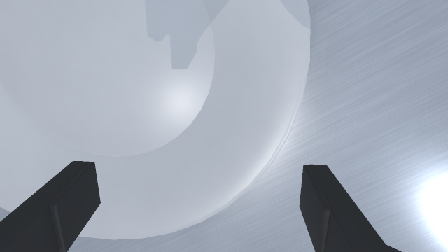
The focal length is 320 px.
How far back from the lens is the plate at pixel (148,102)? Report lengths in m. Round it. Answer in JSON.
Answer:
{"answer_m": 0.18}
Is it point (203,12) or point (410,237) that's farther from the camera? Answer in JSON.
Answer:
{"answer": "point (410,237)"}
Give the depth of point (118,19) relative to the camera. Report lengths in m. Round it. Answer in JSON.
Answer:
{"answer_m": 0.17}
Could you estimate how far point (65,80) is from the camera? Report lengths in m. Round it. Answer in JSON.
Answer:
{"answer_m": 0.18}
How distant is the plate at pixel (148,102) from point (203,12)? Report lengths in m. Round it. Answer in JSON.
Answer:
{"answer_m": 0.06}
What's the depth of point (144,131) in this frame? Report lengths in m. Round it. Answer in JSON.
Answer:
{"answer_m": 0.19}
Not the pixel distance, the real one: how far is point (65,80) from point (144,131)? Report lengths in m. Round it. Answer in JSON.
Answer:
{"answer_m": 0.05}
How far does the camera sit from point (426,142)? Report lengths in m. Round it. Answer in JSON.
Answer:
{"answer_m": 0.19}
